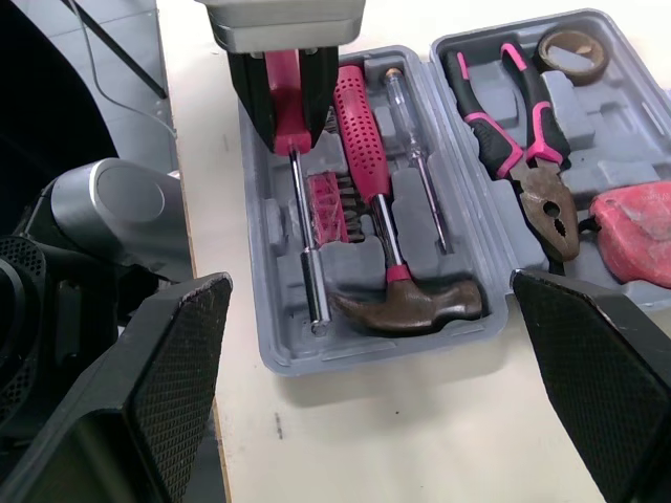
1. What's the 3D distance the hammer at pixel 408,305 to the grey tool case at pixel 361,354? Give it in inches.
1.3 inches
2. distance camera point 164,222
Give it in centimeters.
36.8 centimeters
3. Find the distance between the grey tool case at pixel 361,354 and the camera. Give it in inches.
7.7 inches
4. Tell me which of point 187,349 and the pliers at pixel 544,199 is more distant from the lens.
The pliers at pixel 544,199
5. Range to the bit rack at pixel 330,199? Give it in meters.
0.232 meters
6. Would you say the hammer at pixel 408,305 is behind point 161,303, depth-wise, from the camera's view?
Yes
